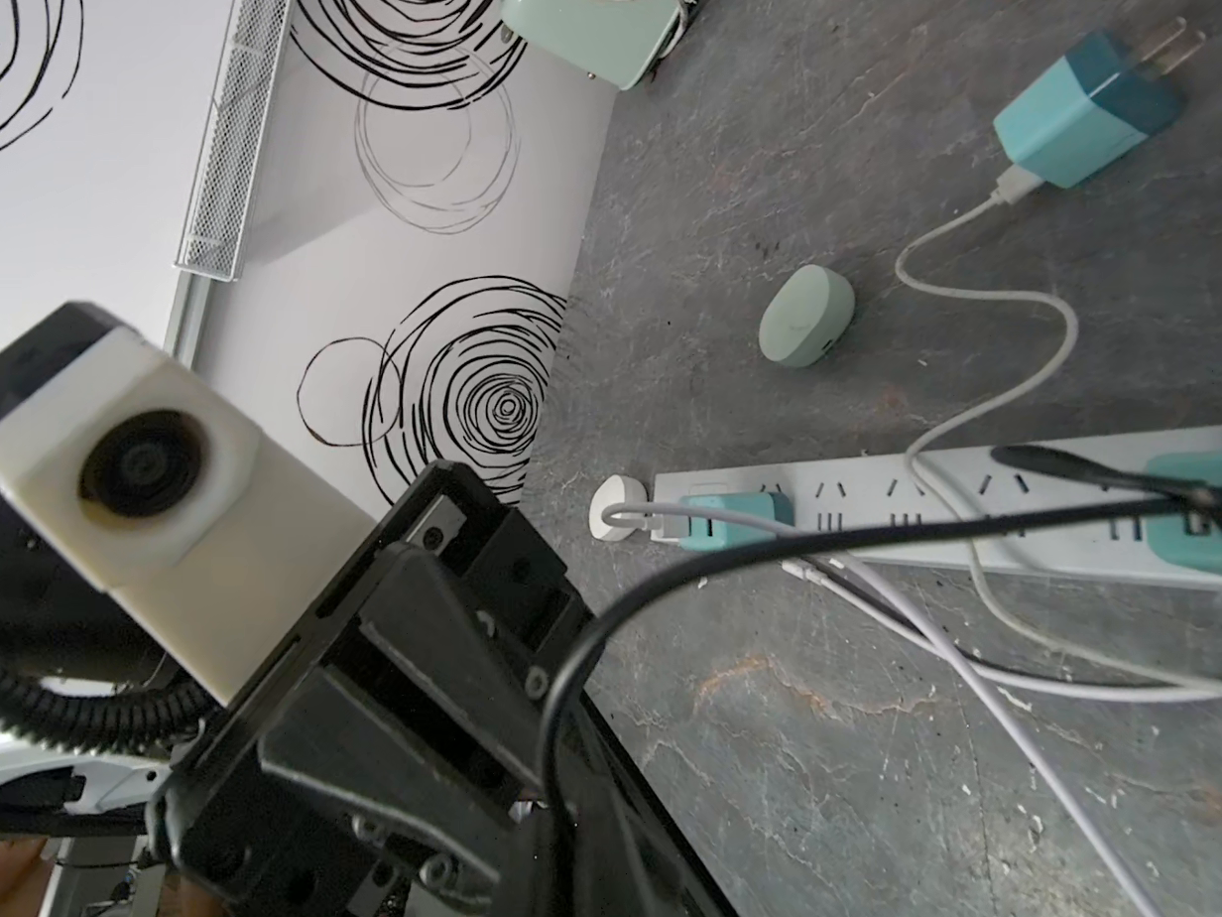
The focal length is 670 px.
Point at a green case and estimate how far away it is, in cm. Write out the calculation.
Position in the image: (808, 316)
Edges: (773, 296), (839, 340)
Apparent size = √((839 − 773)² + (340 − 296)²) = 79 px
Physical size ≈ 5.1 cm
Depth = focal length × physical size ÷ apparent size = 670 × 5.1 ÷ 79 = 43.3 cm
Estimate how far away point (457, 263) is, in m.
0.822
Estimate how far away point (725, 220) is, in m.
0.559
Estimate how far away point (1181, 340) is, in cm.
25.5
